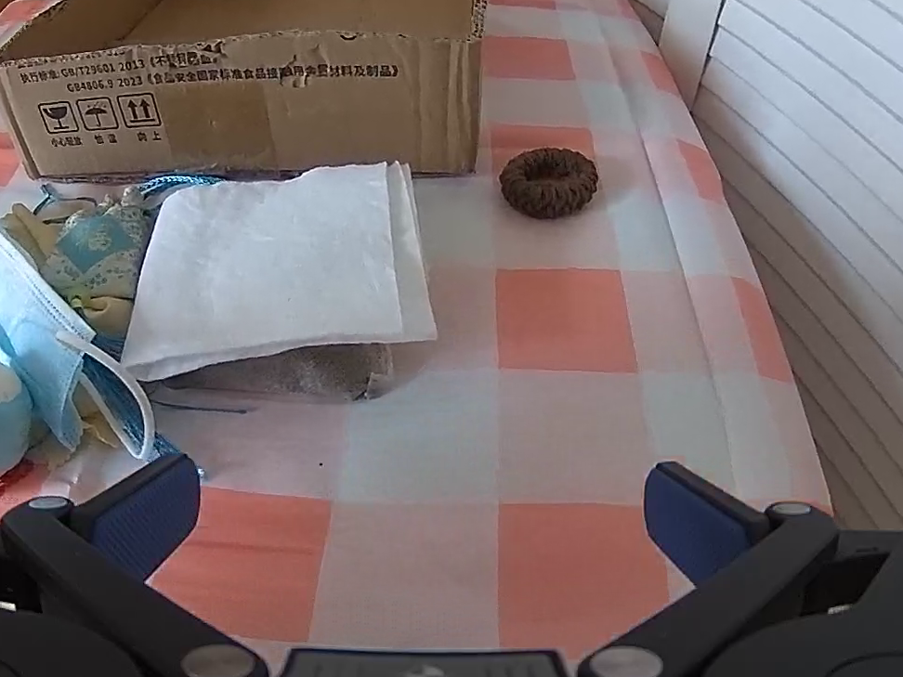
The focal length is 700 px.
With the camera held level facing south, which way from centre lies the box at (280,37), east or west?
1. west 2. east

2

Is the claim 'the box at (280,37) is not on the left side of the photo' correct?
1. no 2. yes

1

